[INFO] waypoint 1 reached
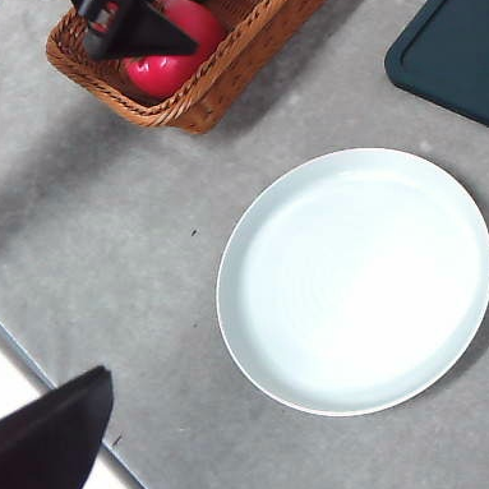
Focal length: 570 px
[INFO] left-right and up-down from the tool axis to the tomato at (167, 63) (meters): left: 0.12; up: 0.04
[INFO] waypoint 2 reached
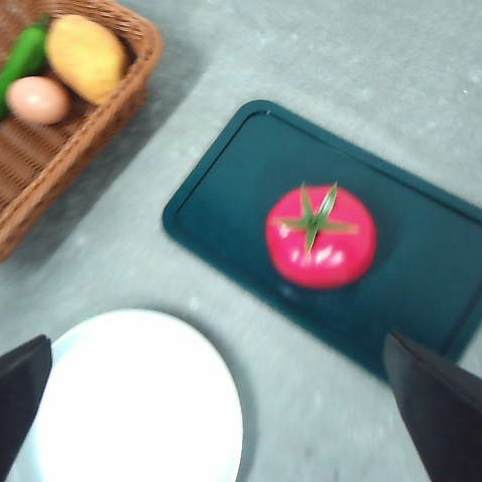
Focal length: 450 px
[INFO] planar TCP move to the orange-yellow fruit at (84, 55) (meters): left: 0.11; up: 0.08
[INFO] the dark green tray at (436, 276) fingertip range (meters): 0.29
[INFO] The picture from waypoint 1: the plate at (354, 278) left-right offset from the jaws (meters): right: 0.02
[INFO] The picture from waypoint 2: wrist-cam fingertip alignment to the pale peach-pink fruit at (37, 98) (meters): left: 0.16; up: 0.04
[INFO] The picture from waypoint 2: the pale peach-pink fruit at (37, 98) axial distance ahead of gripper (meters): 0.32
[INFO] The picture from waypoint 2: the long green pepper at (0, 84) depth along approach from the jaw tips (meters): 0.35
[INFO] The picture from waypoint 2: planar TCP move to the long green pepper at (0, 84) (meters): left: 0.20; up: 0.05
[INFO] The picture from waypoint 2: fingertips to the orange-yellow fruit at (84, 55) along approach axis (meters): 0.32
